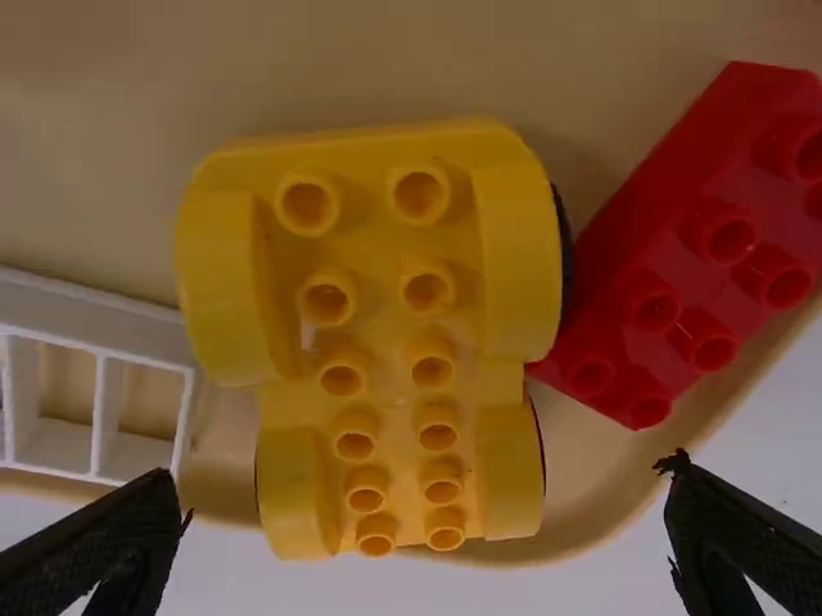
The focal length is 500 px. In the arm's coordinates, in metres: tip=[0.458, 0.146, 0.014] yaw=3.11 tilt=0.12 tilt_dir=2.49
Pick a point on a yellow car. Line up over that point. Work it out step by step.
Yellow car: at (380, 271)
Where the gripper would land: (422, 479)
Gap right in the image ≈ -0.006 m
Gap up in the image ≈ 0.044 m
Image right, in the arm's axes = (cos(yaw), sin(yaw)) = (cos(3.11), sin(3.11)) = (-1.000, 0.032)
Image up, in the arm's axes = (-sin(yaw), cos(yaw)) = (-0.032, -1.000)
Move = gap right × image right + gap up × image up = -0.006 × (-1.000, 0.032) + 0.044 × (-0.032, -1.000) = (0.005, -0.044) m
Target = tip + move = (0.458, 0.146) + (0.005, -0.044) = (0.463, 0.102) m
Distance to move = √(0.005² + (-0.044)²) = 0.044 m
Lined up already (within 0.02 m)? 0.044 ≥ 0.02, so no
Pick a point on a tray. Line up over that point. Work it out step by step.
Tray: at (361, 64)
Where the gripper would land: (422, 479)
Gap right in the image ≈ -0.007 m
Gap up in the image ≈ 0.072 m
Image right, in the arm's axes = (cos(yaw), sin(yaw)) = (cos(3.11), sin(3.11)) = (-1.000, 0.032)
Image up, in the arm's axes = (-sin(yaw), cos(yaw)) = (-0.032, -1.000)
Move = gap right × image right + gap up × image up = -0.007 × (-1.000, 0.032) + 0.072 × (-0.032, -1.000) = (0.005, -0.072) m
Target = tip + move = (0.458, 0.146) + (0.005, -0.072) = (0.463, 0.074) m
Distance to move = √(0.005² + (-0.072)²) = 0.072 m
Lined up already (within 0.02 m)? 0.072 ≥ 0.02, so no
